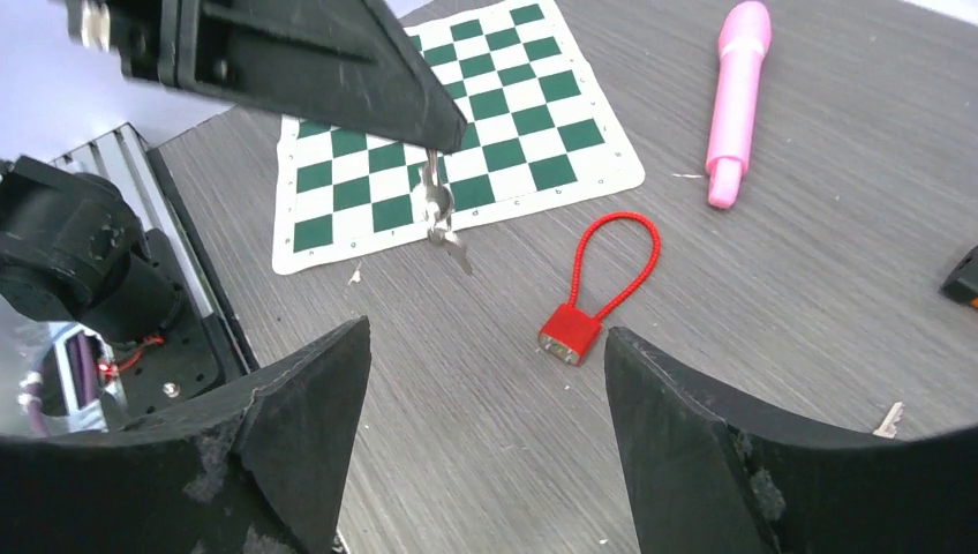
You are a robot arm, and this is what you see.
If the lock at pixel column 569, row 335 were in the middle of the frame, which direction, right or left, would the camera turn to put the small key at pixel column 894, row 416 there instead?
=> Right.
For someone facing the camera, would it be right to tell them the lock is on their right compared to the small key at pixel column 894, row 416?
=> Yes.
